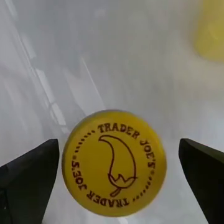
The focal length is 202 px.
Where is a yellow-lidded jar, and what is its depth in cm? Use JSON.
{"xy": [114, 163], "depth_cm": 8.3}
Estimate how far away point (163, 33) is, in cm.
20.4
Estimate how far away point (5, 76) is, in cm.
20.4
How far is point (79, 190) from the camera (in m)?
0.08
